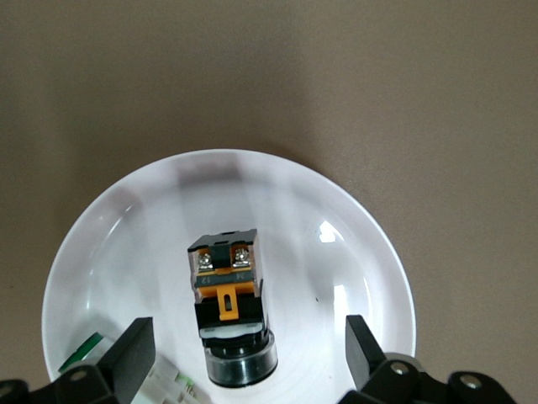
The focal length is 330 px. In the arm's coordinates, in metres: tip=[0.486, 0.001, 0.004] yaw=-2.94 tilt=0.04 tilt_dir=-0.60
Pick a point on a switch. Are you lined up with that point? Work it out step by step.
Switch: pixel (226, 295)
Spot straight below the gripper: (249, 321)
Gap right in the picture ≈ -0.008 m
Gap up in the picture ≈ 0.023 m
Picture right, in the arm's axes = (cos(yaw), sin(yaw)) = (cos(-2.94), sin(-2.94)) = (-0.980, -0.200)
Picture up, in the arm's axes = (-sin(yaw), cos(yaw)) = (0.200, -0.980)
Move = gap right × picture right + gap up × picture up = -0.008 × (-0.980, -0.200) + 0.023 × (0.200, -0.980) = (0.012, -0.021) m
New position = tip + move = (0.486, 0.001) + (0.012, -0.021) = (0.498, -0.020) m
Length of the move = √(0.012² + (-0.021)²) = 0.024 m
Lined up (within 0.02 m)? 0.024 ≥ 0.02, so no
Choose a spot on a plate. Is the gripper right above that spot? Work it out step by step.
Plate: pixel (336, 219)
Spot straight below the gripper: (249, 321)
Gap right in the picture ≈ 0.044 m
Gap up in the picture ≈ 0.051 m
Picture right, in the arm's axes = (cos(yaw), sin(yaw)) = (cos(-2.94), sin(-2.94)) = (-0.980, -0.200)
Picture up, in the arm's axes = (-sin(yaw), cos(yaw)) = (0.200, -0.980)
Move = gap right × picture right + gap up × picture up = 0.044 × (-0.980, -0.200) + 0.051 × (0.200, -0.980) = (-0.033, -0.059) m
New position = tip + move = (0.486, 0.001) + (-0.033, -0.059) = (0.453, -0.058) m
Length of the move = √((-0.033)² + (-0.059)²) = 0.068 m
Lined up (within 0.02 m)? 0.068 ≥ 0.02, so no
